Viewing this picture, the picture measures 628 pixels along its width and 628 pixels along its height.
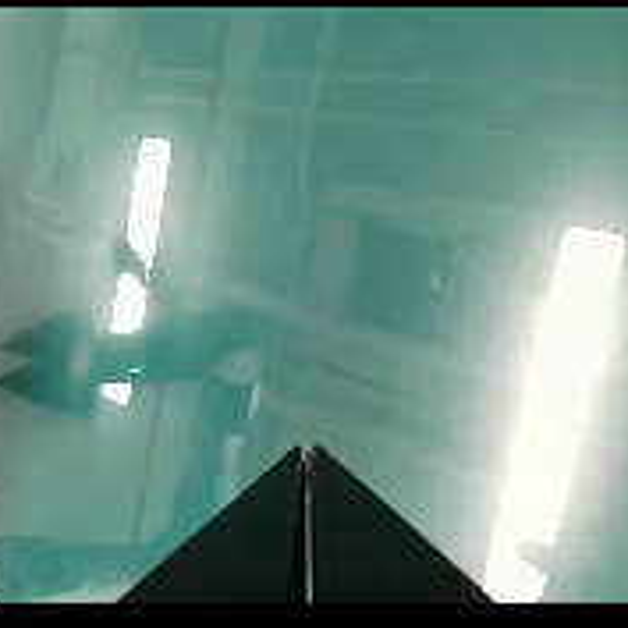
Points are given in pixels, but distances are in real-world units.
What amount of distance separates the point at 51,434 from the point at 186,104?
10.21 inches

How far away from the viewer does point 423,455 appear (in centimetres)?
39.6

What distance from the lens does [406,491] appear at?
401 millimetres

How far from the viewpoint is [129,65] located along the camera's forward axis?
1.711 feet

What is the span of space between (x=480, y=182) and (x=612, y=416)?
0.391 ft

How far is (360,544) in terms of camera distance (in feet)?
0.393

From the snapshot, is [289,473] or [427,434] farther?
[427,434]

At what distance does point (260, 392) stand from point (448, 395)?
11.8 cm

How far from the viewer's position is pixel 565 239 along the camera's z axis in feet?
1.170

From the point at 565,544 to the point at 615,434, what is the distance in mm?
53

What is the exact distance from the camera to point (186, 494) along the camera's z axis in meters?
0.496

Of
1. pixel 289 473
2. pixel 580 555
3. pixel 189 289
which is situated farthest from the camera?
pixel 189 289

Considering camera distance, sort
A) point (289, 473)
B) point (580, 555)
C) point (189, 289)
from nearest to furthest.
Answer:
1. point (289, 473)
2. point (580, 555)
3. point (189, 289)

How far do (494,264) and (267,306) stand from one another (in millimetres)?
136

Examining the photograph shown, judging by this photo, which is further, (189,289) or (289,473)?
(189,289)

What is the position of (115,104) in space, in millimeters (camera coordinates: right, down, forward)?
(-130, -137, 531)

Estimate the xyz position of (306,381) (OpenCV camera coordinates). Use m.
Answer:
(-0.004, 0.037, 0.439)

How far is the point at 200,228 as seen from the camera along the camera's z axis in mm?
488

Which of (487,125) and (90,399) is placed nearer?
(487,125)

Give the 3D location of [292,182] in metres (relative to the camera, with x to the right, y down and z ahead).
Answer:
(-0.012, -0.071, 0.445)

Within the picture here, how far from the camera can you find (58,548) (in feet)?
1.893

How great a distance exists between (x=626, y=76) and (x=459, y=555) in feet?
0.724

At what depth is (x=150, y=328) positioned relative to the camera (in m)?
0.514
